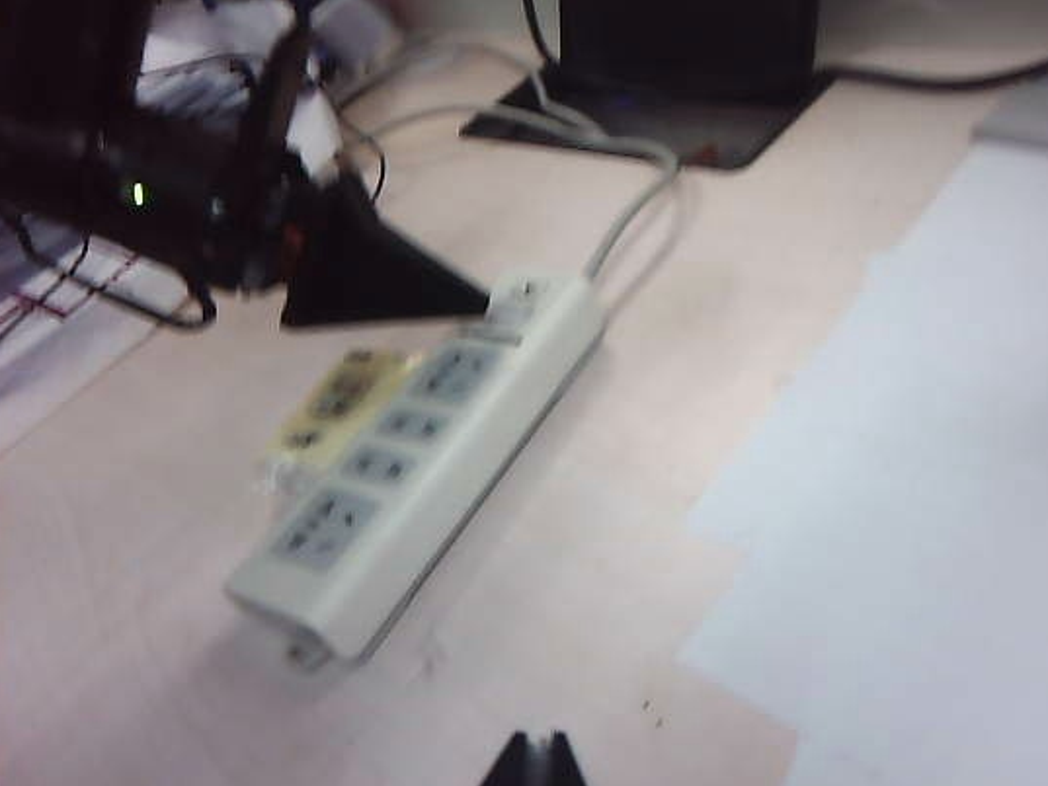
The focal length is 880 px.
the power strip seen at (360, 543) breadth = 0.06 m
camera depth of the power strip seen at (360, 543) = 0.33 m
